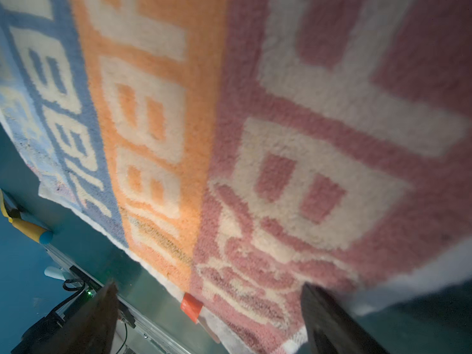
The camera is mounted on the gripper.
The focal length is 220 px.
Before grasping the small orange tag at (192, 305), what lateral and vertical alignment move is needed? Reply in plain English. -> You'd go 0.8 cm to the left and 6.9 cm down.
how far do the fingers have to go forward to get to the small orange tag at (192, 305)
Reply in plain English. -> Estimated 4.3 cm.
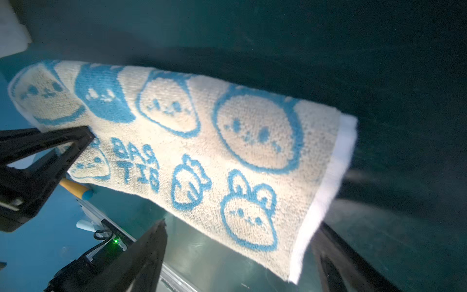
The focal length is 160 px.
Before grasping the towel at (202, 151), what lateral and vertical alignment move is needed? Reply in plain English. -> You'd go 2.1 cm to the left and 2.7 cm up.
how far do the fingers have to go forward to get to the towel at (202, 151)
Reply in plain English. -> Estimated 3.7 cm.
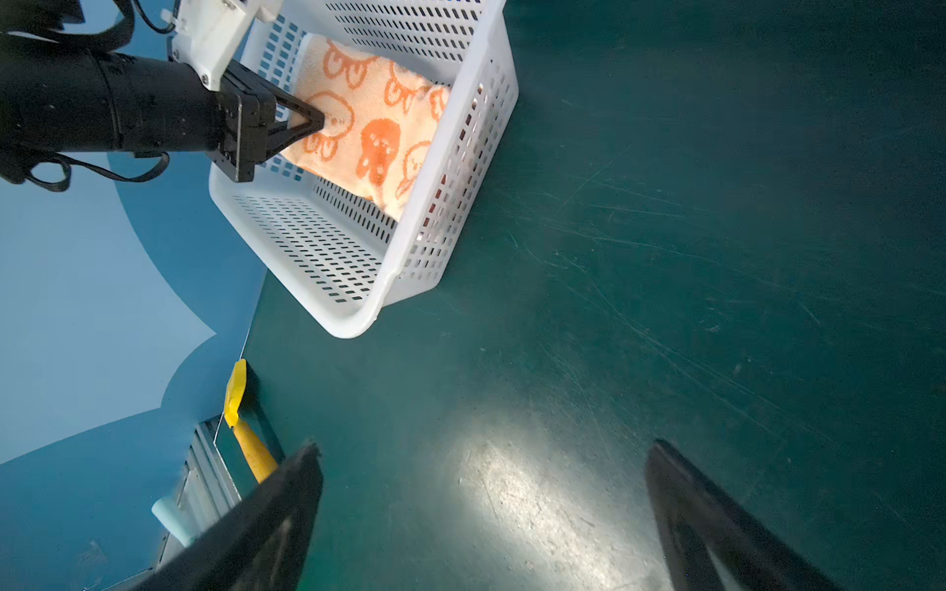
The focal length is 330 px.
Before grasping the orange-cream bunny towel at (378, 133), what lateral and vertical alignment move is needed? Reply in plain English. -> You'd go 8.5 cm to the left and 6.1 cm up.
how far do the fingers have to go forward to get to the orange-cream bunny towel at (378, 133)
Reply in plain English. -> Estimated 27.3 cm.
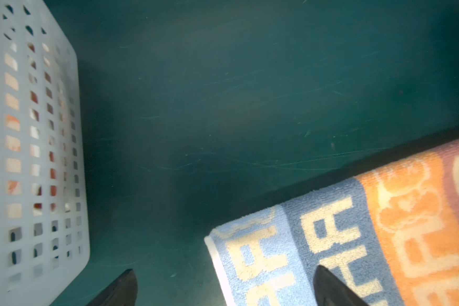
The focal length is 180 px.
how far do the fingers have to go forward to get to the cloth at (356, 245)
Reply in plain English. -> Estimated 3.2 cm.
